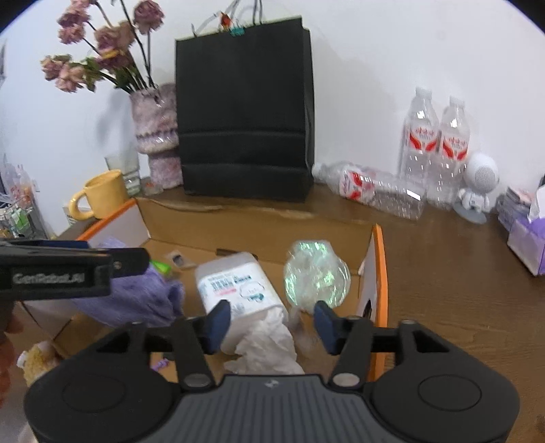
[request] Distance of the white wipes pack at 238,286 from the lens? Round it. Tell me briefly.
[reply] Estimated at 22 centimeters.
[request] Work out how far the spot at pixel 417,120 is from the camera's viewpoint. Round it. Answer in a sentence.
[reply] The spot at pixel 417,120 sits about 36 centimeters away.
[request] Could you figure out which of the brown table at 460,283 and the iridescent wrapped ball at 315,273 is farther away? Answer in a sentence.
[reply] I'd go with the brown table.
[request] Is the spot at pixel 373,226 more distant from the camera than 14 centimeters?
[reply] yes
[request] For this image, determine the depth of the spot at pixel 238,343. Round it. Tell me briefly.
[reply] Maybe 19 centimeters.
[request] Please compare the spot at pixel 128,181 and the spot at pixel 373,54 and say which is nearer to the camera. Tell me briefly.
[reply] Going with the spot at pixel 373,54.
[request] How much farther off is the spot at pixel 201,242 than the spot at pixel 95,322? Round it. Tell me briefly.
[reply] By about 10 centimeters.
